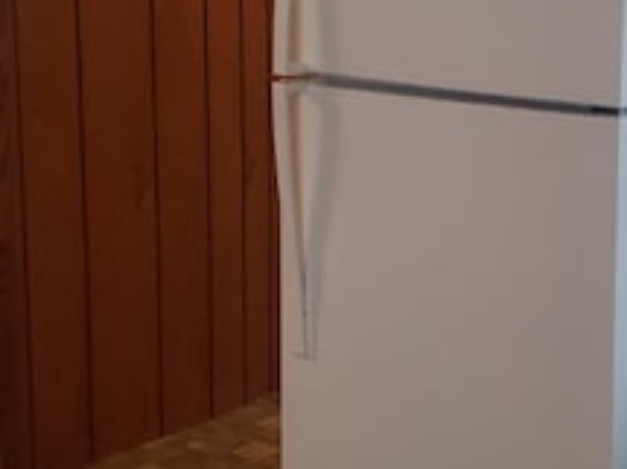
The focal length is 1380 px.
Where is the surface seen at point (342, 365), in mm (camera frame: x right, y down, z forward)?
(51, 224, 2389)

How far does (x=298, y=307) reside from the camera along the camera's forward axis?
2425mm

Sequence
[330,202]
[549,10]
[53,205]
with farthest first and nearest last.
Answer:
[53,205] > [330,202] > [549,10]

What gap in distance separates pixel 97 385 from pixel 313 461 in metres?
1.04

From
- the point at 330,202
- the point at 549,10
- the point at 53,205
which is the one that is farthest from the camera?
the point at 53,205

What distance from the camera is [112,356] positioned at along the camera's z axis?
3.42 m

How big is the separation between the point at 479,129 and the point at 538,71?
145 millimetres

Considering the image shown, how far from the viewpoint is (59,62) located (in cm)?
318

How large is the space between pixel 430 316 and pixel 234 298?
152cm

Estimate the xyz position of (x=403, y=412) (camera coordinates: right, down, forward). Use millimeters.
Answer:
(151, 295, 2314)

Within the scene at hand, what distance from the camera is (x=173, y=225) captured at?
11.5 feet

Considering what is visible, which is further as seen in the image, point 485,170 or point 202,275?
point 202,275

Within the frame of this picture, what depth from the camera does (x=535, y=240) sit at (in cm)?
207

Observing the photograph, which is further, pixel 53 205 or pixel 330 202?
pixel 53 205

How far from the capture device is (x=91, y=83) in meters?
3.26

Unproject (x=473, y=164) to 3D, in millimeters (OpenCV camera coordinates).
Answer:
(248, -108, 2127)

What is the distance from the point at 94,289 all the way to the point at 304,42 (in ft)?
4.02

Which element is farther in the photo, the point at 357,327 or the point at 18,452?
the point at 18,452

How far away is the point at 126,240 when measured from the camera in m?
3.40

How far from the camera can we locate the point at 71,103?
3.22 meters

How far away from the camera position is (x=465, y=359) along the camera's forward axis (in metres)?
2.20

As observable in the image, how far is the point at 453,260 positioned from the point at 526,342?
177mm

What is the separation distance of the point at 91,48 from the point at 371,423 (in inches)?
51.3
